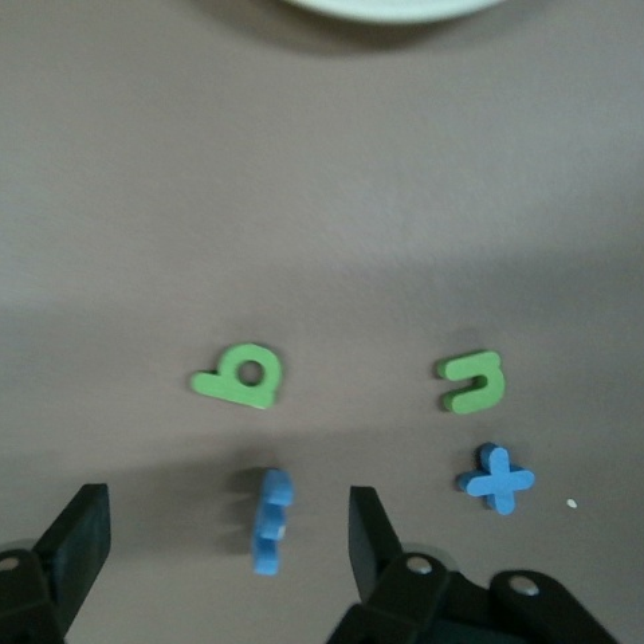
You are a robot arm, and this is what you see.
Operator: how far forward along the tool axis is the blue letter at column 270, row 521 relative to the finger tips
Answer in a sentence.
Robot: The approach depth from the fingertips to the blue letter at column 270, row 521 is about 1.1 inches.
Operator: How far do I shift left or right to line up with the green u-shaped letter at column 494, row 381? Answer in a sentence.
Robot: The left/right displacement of the green u-shaped letter at column 494, row 381 relative to the tool tip is 4.2 inches right.
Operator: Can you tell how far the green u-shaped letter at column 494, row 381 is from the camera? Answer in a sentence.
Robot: From the lens, the green u-shaped letter at column 494, row 381 is about 8.3 inches away.
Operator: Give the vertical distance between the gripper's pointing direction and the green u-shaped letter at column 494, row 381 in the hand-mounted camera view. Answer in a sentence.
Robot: The up/down move of the end effector in its own frame that lines it up with the green u-shaped letter at column 494, row 381 is 1.4 inches up.
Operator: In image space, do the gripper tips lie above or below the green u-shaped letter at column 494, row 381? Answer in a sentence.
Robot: In the picture, the gripper tips are below the green u-shaped letter at column 494, row 381.
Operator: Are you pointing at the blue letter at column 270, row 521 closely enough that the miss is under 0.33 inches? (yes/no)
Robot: no
